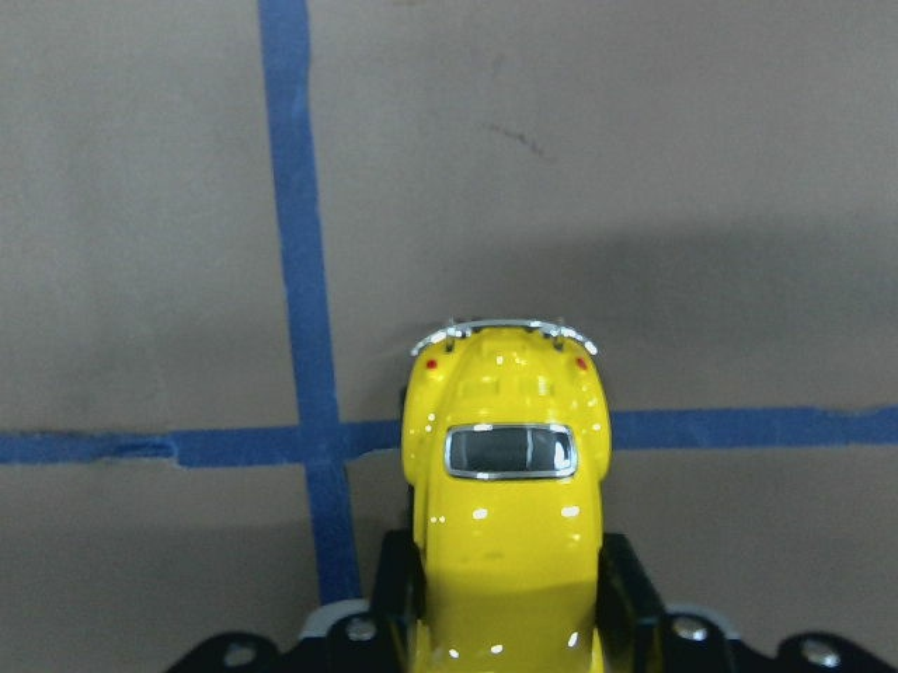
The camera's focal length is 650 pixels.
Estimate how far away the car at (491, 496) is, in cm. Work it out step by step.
Physical size ≈ 3.8 cm
Opposite edges: (413, 496), (599, 496)
Apparent size = 599 - 413 = 186 px
Distance from the camera = focal length · physical size / apparent size = 650 · 3.8 / 186 = 13.3 cm
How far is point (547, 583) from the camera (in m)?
0.125
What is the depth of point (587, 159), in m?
0.151
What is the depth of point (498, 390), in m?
0.132
